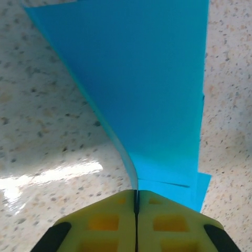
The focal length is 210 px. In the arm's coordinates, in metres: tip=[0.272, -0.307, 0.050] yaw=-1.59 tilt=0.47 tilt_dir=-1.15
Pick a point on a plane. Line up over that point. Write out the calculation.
Plane: pixel (145, 94)
Where the gripper would land: (111, 164)
Offset right in the image ≈ 0.022 m
Offset up in the image ≈ 0.042 m
Image right, in the arm's axes = (cos(yaw), sin(yaw)) = (cos(-1.59), sin(-1.59)) = (-0.019, -1.000)
Image up, in the arm's axes = (-sin(yaw), cos(yaw)) = (1.000, -0.019)
Move = offset right × image right + offset up × image up = 0.022 × (-0.019, -1.000) + 0.042 × (1.000, -0.019) = (0.042, -0.023) m
Goal = tip + move = (0.272, -0.307) + (0.042, -0.023) = (0.314, -0.330) m
Length of the move = √(0.042² + (-0.023)²) = 0.048 m
Lined up already (within 0.02 m)? 0.048 ≥ 0.02, so no
